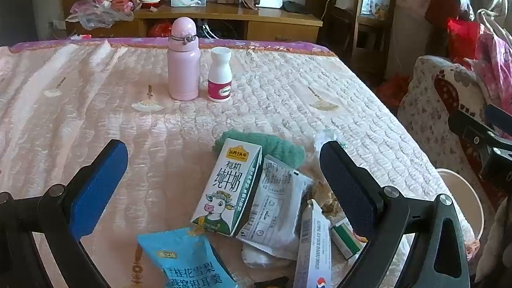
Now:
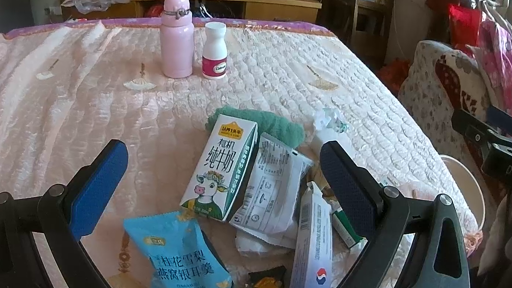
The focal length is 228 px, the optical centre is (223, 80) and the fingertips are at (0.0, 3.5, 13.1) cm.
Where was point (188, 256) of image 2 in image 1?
[198, 268]
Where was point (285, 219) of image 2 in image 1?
[287, 234]
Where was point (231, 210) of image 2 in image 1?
[238, 226]
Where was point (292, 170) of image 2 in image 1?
[293, 188]
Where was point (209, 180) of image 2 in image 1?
[217, 199]
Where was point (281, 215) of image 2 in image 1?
[283, 230]
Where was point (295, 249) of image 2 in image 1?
[297, 260]
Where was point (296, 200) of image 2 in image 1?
[297, 217]
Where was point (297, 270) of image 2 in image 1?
[298, 279]
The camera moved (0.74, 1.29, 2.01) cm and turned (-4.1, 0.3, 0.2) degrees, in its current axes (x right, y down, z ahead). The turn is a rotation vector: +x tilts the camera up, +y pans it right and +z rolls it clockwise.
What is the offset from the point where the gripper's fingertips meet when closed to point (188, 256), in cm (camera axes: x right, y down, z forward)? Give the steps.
Same point in image 1: (198, 268)
Lens distortion: too large to triangulate
Depth ≈ 16.4 cm
Right of the camera ≈ -3.3 cm
Down from the camera ≈ 16.4 cm
From the fingertips = (right, down, depth) − fingertips = (-3.3, 16.4, 16.4) − (0.0, 3.5, 13.1) = (-3.3, 12.9, 3.3) cm
If I closed now, would that point be between the fingertips? no
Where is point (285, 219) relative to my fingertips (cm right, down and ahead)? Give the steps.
Same point in image 1: (287, 234)
Lens distortion: too large to triangulate
Depth ≈ 18.6 cm
Right of the camera ≈ 5.9 cm
Down from the camera ≈ 13.5 cm
From the fingertips = (right, down, depth) − fingertips = (5.9, 13.5, 18.6) − (0.0, 3.5, 13.1) = (5.9, 10.0, 5.5) cm
If I closed now, would that point be between the fingertips? no
